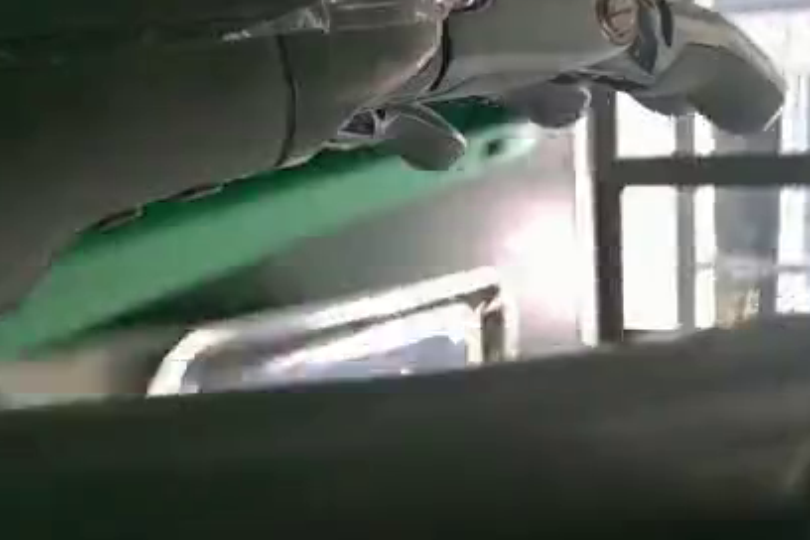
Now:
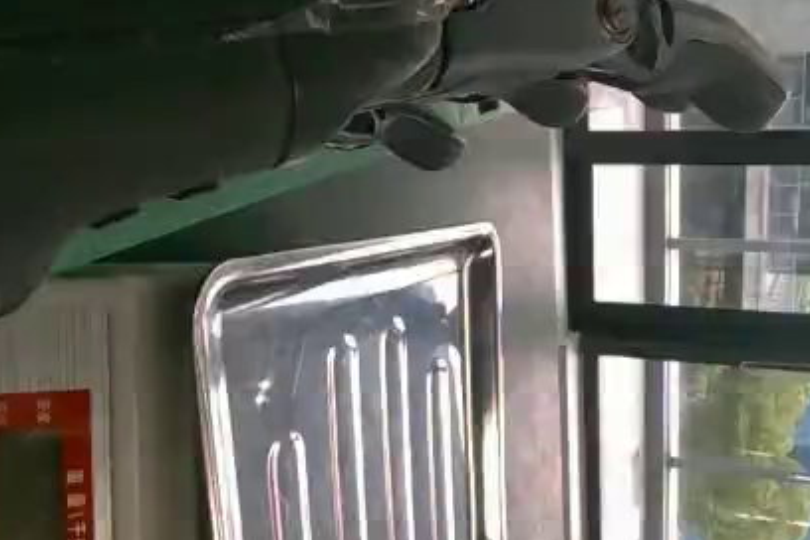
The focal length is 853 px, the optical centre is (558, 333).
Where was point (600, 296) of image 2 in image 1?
[629, 322]
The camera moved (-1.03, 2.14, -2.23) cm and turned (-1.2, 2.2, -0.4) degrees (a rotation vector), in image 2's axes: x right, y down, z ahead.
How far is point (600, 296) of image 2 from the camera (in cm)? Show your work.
Same point in image 1: (629, 322)
Lens distortion: small
With the camera's turn undone = (629, 322) rotated by (1.2, -2.2, 0.4) degrees = (596, 305)
Shift in y = 305 − 296 = 9 px, too small to triangulate
Depth ≈ 312.0 cm
